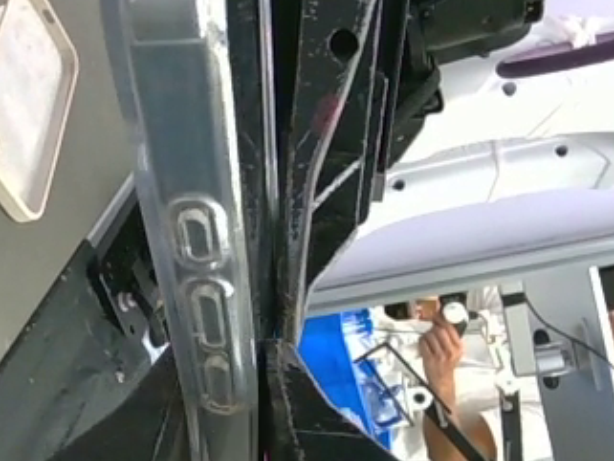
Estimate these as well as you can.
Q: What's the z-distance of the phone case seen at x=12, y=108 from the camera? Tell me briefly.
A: Maybe 16.5 in.
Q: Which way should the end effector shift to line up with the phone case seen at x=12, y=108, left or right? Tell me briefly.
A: Confirmed: left.
